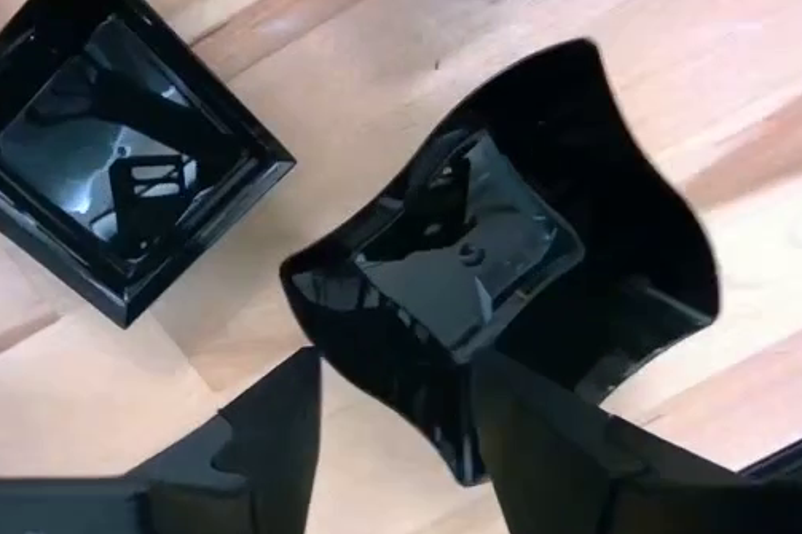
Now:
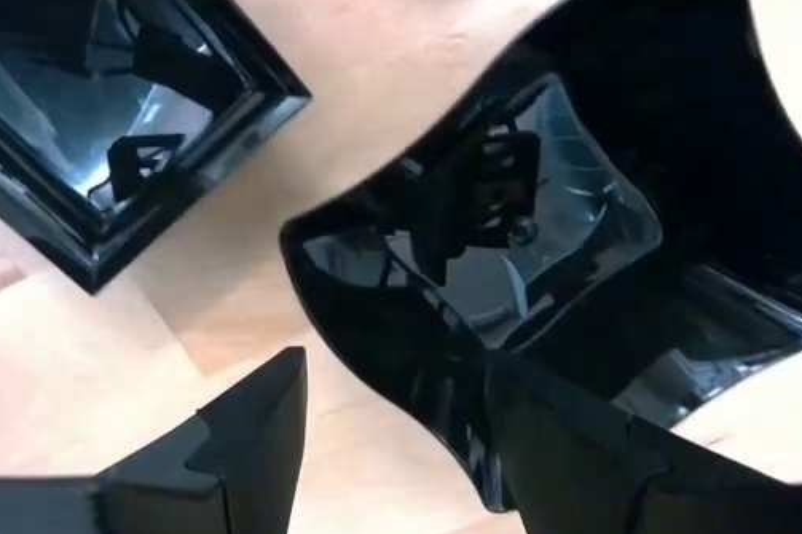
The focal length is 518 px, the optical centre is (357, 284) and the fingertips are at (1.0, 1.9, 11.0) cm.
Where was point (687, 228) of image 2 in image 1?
[603, 244]
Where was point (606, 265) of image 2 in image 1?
[543, 277]
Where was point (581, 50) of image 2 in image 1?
[500, 115]
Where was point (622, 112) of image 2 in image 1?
[536, 159]
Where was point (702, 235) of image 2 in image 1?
[614, 248]
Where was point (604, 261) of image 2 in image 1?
[541, 274]
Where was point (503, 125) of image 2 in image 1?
[447, 174]
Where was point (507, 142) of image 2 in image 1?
[453, 185]
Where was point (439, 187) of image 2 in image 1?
[403, 223]
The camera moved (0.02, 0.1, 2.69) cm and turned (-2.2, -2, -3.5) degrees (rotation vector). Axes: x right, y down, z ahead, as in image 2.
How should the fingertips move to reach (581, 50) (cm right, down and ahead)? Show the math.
Match in image 1: (500, 115)
Lens distortion: small
Corrected for the turn = (500, 115) rotated by (2.2, 2, 3.5) degrees = (533, 101)
Disparity in y = 101 - 50 = 51 px
Pixels from centre = 101 - 284 = -183 px
Depth = (focal length × move down - pixels from centre × move ahead) / disparity = (518 × 0.1 - (-183) × 2.69) / 51 = (51.8 - (-492.27)) / 51 = 544.07 / 51 = 10.7 cm
Right of the camera = (x - centre x) × depth / focal length = (581 - 357) × 10.7 / 518 = 4.6 cm
Down from the camera = (y - centre y) × depth / focal length = (50 - 284) × 10.7 / 518 = -4.8 cm
Offset = (right, down, depth) - fingertips = (4.6, -4.8, 10.7) - (1.0, 1.9, 11.0) = (3.6, -6.7, -0.3) cm
If I closed now, would that point be between the fingertips? no
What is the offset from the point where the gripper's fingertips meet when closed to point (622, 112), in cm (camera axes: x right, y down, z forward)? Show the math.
Match in image 1: (536, 159)
Lens distortion: small
Corrected for the turn = (536, 159) rotated by (2.2, 2, 3.5) degrees = (566, 148)
Disparity in x = 566 - 622 = -56 px
Pixels from centre = 566 - 357 = 209 px
Depth = (focal length × move right - pixels from centre × move ahead) / disparity = (518 × 0.02 - 209 × 2.69) / (-56) = (10.36 - 562.21) / (-56) = -551.85 / (-56) = 9.9 cm
Right of the camera = (x - centre x) × depth / focal length = (622 - 357) × 9.9 / 518 = 5.1 cm
Down from the camera = (y - centre y) × depth / focal length = (112 - 284) × 9.9 / 518 = -3.3 cm
Offset = (right, down, depth) - fingertips = (5.1, -3.3, 9.9) - (1.0, 1.9, 11.0) = (4.1, -5.2, -1.1) cm
If I closed now, would that point be between the fingertips? no
